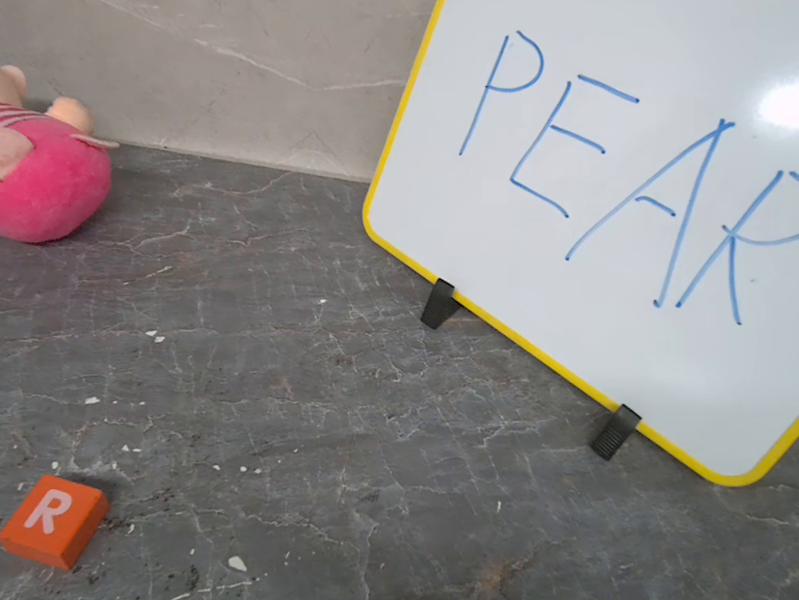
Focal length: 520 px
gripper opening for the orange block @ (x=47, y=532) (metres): 0.033
